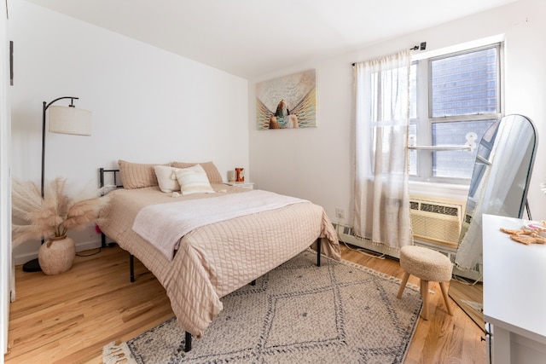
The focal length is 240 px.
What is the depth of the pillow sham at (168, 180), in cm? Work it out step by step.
Edge pixels: (166, 165), (166, 192)
Actual size ≈ 31.0 cm
Size in pixels = 192 − 165 = 27 px
Depth = focal length × actual size ÷ size in pixels = 240 × 31.0 ÷ 27 = 275.6 cm
